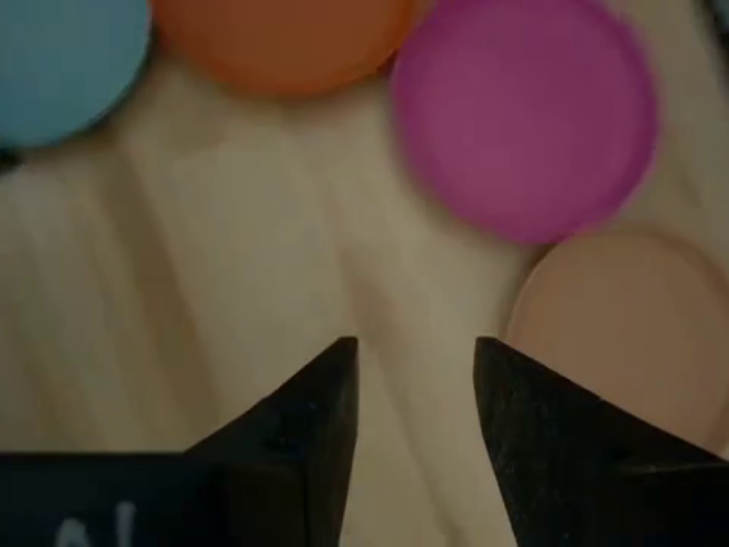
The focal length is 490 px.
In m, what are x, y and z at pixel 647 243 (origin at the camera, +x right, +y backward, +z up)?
(0.220, -0.374, 0.023)

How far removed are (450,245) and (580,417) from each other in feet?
0.993

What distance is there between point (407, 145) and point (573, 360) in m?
0.204

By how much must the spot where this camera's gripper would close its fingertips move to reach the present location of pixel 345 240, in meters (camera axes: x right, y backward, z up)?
(-0.027, -0.253, 0.044)

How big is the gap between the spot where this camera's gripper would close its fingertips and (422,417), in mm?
260

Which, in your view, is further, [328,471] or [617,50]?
[617,50]

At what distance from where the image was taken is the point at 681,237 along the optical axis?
375 millimetres

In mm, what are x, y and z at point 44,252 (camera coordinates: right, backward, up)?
(-225, -351, 14)

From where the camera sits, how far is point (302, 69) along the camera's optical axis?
36.7 cm

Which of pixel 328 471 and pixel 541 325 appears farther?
pixel 541 325

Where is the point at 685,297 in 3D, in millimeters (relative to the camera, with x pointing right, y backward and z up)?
(249, -371, -18)

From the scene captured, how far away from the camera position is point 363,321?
1.173 feet

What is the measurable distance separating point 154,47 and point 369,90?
0.162 m

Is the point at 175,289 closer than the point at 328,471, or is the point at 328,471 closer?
the point at 328,471

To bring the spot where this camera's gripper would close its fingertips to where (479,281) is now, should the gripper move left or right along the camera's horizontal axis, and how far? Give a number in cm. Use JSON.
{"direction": "right", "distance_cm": 7.2}

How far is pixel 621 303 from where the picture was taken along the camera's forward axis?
368 millimetres

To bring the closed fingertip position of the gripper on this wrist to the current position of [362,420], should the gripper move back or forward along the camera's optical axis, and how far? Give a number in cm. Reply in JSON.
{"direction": "forward", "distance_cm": 24.2}

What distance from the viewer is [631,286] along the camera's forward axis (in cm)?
37.0

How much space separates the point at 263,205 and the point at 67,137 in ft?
0.474

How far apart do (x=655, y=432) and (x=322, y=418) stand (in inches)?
1.77

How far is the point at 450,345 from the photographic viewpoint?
359 millimetres

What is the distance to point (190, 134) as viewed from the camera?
0.364 metres

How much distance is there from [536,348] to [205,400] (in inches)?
9.55

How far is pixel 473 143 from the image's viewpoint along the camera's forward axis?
372 mm

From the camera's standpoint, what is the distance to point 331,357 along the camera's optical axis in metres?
0.094
